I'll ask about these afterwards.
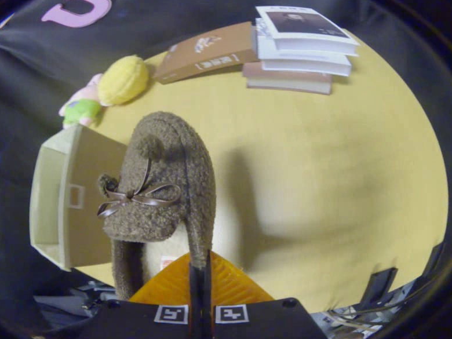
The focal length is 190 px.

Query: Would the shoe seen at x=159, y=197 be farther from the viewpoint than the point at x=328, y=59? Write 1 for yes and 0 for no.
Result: 0
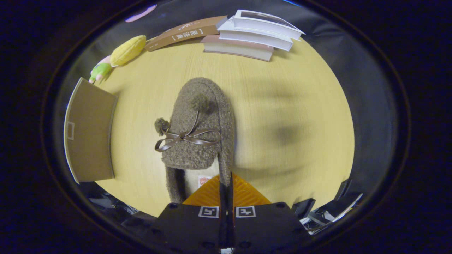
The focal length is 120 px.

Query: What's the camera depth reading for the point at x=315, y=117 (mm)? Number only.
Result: 193
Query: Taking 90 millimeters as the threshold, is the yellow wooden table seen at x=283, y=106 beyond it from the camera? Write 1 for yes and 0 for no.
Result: 1
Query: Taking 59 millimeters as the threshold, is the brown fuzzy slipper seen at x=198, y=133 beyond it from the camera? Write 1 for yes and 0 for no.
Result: 1
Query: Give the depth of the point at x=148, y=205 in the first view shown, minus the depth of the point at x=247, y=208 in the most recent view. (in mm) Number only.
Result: 45
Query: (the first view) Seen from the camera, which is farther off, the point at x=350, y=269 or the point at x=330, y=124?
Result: point at x=330, y=124
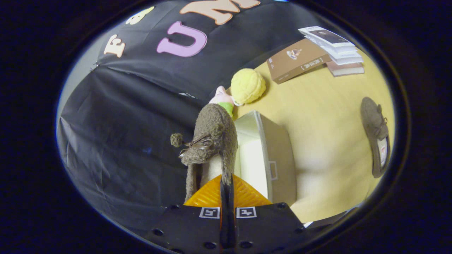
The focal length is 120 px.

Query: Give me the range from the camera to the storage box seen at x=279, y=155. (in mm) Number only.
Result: 221
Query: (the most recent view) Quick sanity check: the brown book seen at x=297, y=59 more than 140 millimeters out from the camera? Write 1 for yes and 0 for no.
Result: 1
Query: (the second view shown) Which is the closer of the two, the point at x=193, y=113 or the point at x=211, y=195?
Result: point at x=211, y=195
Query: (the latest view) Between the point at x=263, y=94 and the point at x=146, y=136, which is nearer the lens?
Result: point at x=263, y=94
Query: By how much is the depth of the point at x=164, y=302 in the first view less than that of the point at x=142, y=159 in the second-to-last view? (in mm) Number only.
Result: 115
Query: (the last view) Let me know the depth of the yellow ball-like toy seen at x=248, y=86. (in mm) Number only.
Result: 408
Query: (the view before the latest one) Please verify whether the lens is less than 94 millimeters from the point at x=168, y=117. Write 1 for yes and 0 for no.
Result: 0
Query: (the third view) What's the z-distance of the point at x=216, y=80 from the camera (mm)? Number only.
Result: 789
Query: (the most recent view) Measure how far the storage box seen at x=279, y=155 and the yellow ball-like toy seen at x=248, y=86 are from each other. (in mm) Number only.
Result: 318
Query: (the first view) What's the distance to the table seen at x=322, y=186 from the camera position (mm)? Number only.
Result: 261
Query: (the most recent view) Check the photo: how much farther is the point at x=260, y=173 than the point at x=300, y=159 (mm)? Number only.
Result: 61
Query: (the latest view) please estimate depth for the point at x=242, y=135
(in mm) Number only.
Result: 344
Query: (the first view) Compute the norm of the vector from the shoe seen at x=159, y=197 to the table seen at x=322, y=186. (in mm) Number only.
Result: 239
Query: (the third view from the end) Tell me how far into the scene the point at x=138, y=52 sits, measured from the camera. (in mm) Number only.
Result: 629
